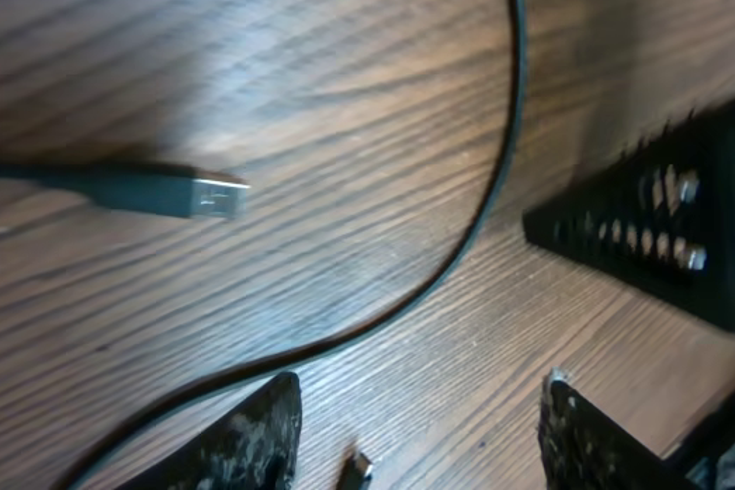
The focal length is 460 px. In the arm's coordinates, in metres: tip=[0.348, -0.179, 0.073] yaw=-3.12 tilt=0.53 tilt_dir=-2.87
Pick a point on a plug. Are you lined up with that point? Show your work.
Plug: pixel (189, 194)
Where the gripper would land: (310, 264)
Offset right in the picture ≈ -0.036 m
Offset up in the picture ≈ 0.032 m
Picture right, in the arm's axes = (cos(yaw), sin(yaw)) = (cos(-3.12), sin(-3.12)) = (-1.000, -0.022)
Picture up, in the arm's axes = (-sin(yaw), cos(yaw)) = (0.022, -1.000)
Move = offset right * picture right + offset up * picture up = -0.036 * (-1.000, -0.022) + 0.032 * (0.022, -1.000) = (0.037, -0.031) m
Target = tip + move = (0.348, -0.179) + (0.037, -0.031) = (0.385, -0.210) m
Length of the move = sqrt(0.037^2 + (-0.031)^2) = 0.048 m
Lined up (within 0.02 m)? 0.048 >= 0.02, so no
